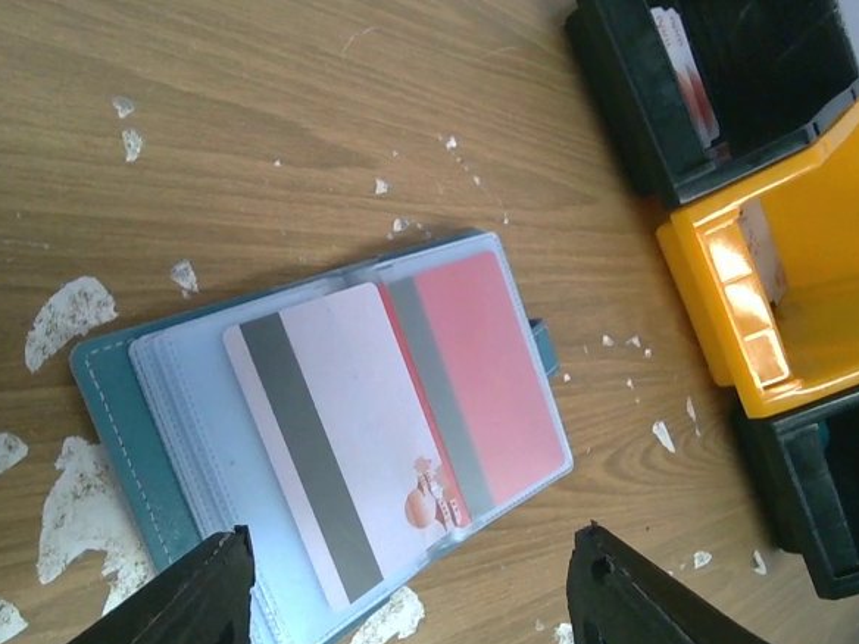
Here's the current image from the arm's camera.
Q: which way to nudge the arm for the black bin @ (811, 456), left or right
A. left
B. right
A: B.
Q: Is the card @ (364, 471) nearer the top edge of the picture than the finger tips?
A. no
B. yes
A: B.
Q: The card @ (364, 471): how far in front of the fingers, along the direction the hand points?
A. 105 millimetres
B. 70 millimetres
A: B.
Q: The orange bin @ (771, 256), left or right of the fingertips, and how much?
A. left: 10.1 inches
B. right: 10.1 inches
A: B.
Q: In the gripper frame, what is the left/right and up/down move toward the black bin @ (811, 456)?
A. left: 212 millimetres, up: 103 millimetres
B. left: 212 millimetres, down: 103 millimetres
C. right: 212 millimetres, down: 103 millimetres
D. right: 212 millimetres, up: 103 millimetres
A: C.
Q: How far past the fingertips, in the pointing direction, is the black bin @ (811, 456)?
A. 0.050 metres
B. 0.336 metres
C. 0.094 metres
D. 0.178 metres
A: D.
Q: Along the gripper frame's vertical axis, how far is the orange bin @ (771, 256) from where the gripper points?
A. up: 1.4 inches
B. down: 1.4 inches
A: B.
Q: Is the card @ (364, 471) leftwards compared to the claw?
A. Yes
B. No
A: A.
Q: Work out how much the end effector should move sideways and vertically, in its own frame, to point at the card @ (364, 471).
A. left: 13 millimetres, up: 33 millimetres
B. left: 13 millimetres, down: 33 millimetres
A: B.
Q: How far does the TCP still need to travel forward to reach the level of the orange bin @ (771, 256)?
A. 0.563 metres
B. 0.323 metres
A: B.
